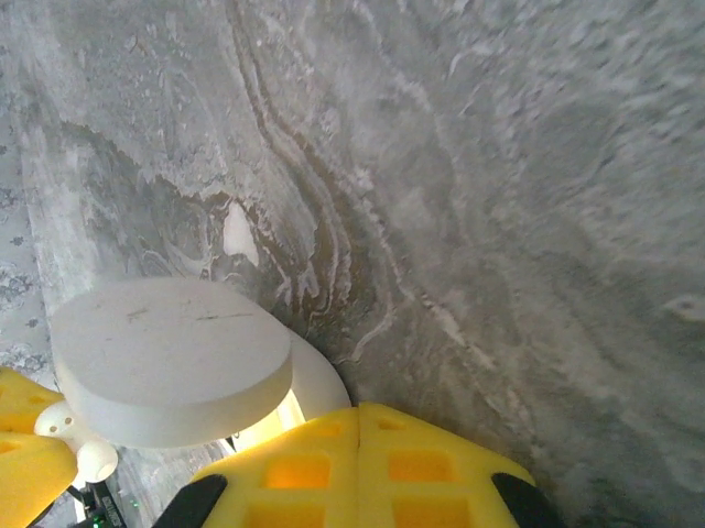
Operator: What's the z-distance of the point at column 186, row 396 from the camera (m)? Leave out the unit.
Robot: 0.072
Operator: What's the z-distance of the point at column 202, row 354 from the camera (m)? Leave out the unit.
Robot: 0.083
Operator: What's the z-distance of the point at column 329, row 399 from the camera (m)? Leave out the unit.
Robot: 0.097
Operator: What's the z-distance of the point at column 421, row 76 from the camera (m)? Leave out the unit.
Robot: 0.073
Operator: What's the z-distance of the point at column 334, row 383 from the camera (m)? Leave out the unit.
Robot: 0.100
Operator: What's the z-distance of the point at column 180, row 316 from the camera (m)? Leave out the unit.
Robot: 0.095
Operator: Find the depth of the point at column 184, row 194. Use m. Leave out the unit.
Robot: 0.157
